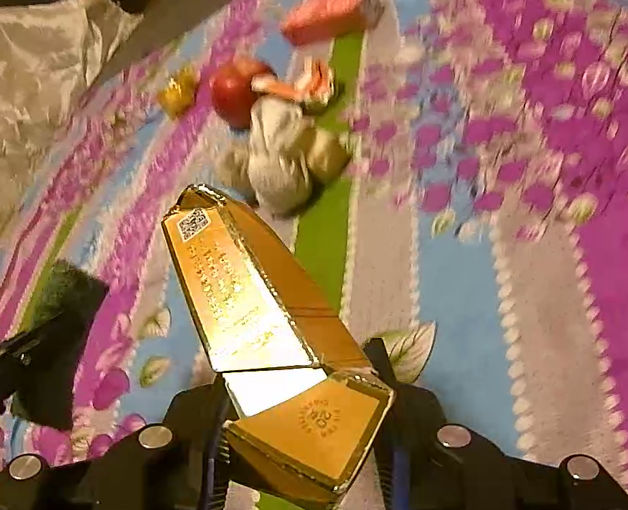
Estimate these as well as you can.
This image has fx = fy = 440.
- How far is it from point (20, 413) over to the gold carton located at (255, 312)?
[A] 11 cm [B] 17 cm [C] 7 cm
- B
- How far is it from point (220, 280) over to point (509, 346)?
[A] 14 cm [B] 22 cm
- A
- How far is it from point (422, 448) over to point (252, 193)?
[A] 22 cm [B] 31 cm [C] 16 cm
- B
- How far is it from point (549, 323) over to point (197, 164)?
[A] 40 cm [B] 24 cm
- A
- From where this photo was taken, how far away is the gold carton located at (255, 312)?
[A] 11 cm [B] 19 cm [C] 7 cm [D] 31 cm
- A
